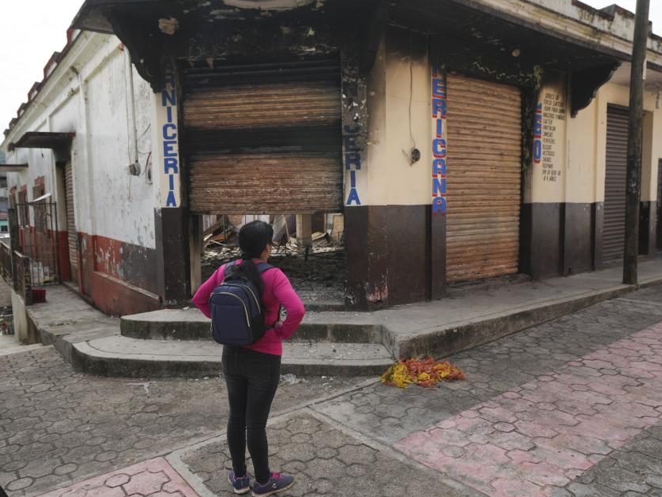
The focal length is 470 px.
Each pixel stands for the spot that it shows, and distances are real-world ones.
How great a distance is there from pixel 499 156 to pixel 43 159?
12597 millimetres

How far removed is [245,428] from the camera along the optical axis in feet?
9.00

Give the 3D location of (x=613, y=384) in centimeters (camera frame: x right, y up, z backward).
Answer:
(251, -121, -419)

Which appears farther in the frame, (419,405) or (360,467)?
(419,405)

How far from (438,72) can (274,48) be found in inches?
85.3

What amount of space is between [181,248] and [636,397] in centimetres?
506

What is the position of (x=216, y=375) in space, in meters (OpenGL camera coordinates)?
(-1.14, -1.26, -4.65)

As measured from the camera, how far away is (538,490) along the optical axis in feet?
8.80

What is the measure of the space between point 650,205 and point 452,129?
6776mm

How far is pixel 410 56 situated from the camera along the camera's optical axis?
584cm

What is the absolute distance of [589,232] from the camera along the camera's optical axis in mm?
8648

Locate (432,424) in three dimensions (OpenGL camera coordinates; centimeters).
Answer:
(76, -131, -352)

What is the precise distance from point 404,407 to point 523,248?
480cm

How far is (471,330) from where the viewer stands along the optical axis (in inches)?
205

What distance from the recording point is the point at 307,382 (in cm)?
441

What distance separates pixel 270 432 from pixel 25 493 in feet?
5.04

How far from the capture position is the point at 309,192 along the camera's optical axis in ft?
18.9

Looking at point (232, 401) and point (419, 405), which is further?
point (419, 405)

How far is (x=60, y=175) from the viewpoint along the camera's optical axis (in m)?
12.0

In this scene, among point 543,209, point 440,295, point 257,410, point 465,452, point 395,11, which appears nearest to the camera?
point 257,410

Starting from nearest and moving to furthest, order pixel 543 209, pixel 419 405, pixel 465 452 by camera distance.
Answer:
pixel 465 452
pixel 419 405
pixel 543 209

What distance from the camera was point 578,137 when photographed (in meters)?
8.28

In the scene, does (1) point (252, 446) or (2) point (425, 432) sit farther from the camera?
(2) point (425, 432)
